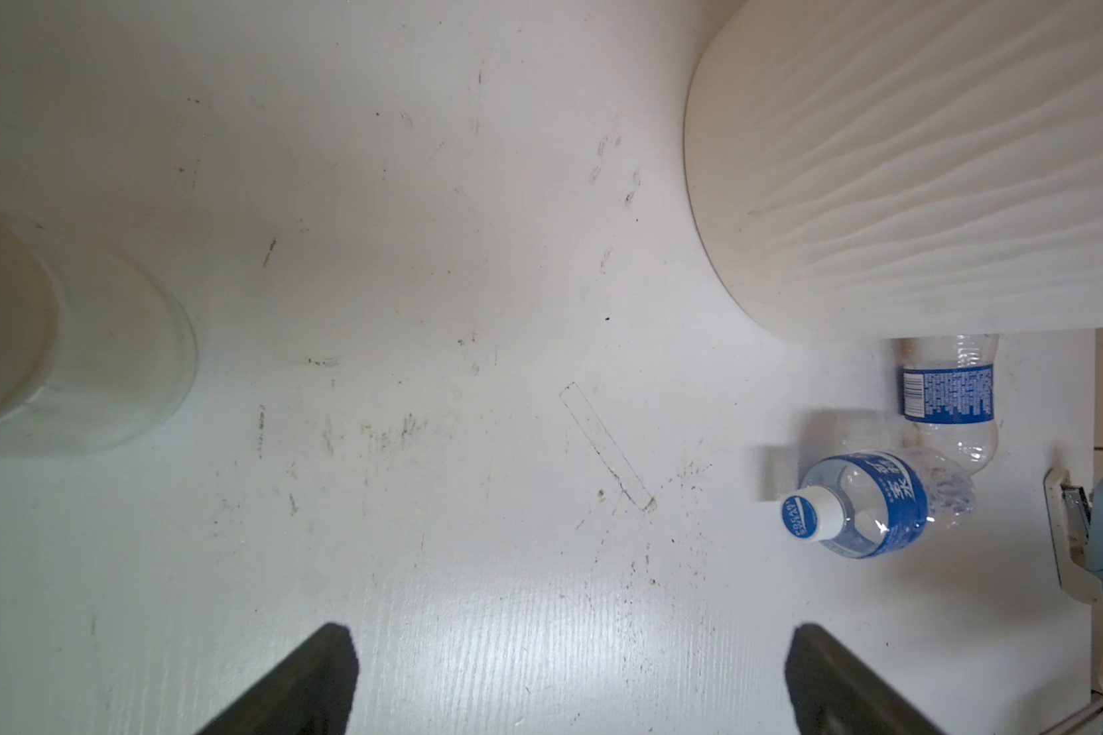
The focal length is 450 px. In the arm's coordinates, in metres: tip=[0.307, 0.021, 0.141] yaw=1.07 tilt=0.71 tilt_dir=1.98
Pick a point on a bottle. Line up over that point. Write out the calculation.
Bottle: pixel (868, 501)
Where the gripper would land: (444, 531)
Error right in the image: about 0.249 m
Error up in the image: about 0.003 m
Image right, in the arm's axes = (cos(yaw), sin(yaw)) = (cos(1.07), sin(1.07)) = (0.480, 0.877)
Image up, in the arm's axes = (-sin(yaw), cos(yaw)) = (-0.877, 0.480)
Move = error right * image right + error up * image up = 0.249 * (0.480, 0.877) + 0.003 * (-0.877, 0.480) = (0.117, 0.220) m
Target = tip + move = (0.307, 0.021) + (0.117, 0.220) = (0.424, 0.241) m
Distance to move = sqrt(0.117^2 + 0.220^2) = 0.249 m
Lined up before moving (within 0.02 m)? 0.249 >= 0.02, so no
